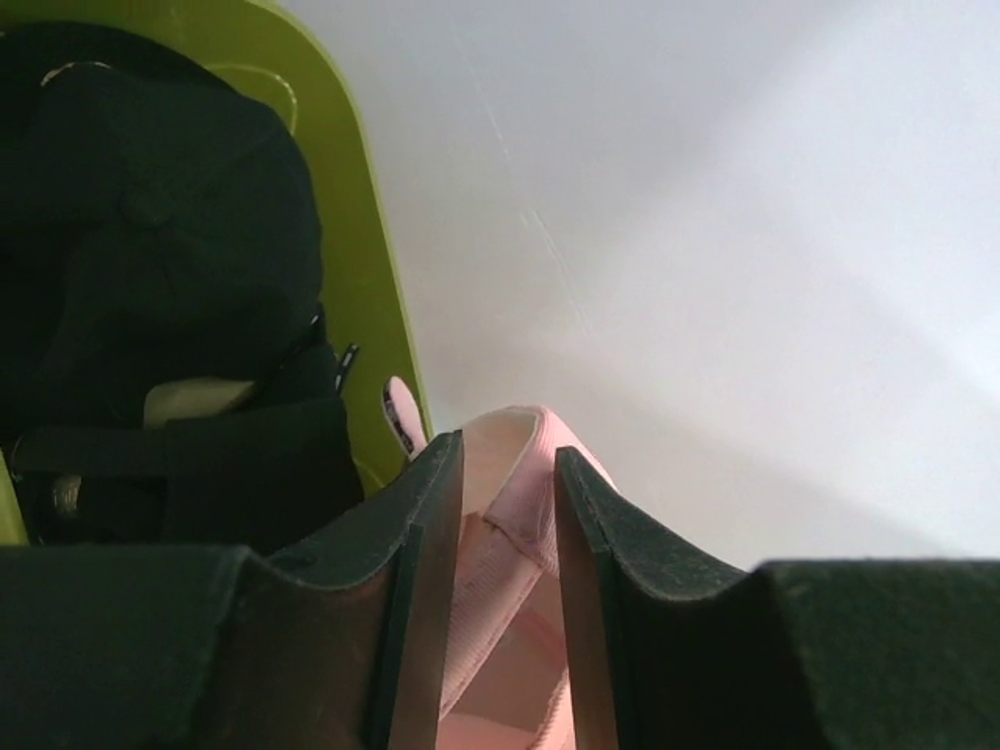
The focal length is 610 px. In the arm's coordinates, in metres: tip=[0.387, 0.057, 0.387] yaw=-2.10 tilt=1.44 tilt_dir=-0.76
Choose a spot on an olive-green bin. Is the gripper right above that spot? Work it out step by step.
Olive-green bin: at (244, 39)
Spot straight below the gripper: (506, 456)
Offset right in the picture ≈ 0.018 m (measured parallel to the ground, though from here the point appears left of the landing spot)
Offset up in the picture ≈ 0.323 m
Picture right, in the arm's axes = (cos(yaw), sin(yaw)) = (cos(-2.10), sin(-2.10)) = (-0.505, -0.863)
Picture up, in the arm's axes = (-sin(yaw), cos(yaw)) = (0.863, -0.505)
Move = offset right × picture right + offset up × picture up = 0.018 × (-0.505, -0.863) + 0.323 × (0.863, -0.505) = (0.270, -0.179) m
Goal = tip + move = (0.387, 0.057) + (0.270, -0.179) = (0.657, -0.122) m
Distance to move = √(0.270² + (-0.179)²) = 0.324 m
Lined up (within 0.02 m)? 0.324 ≥ 0.02, so no
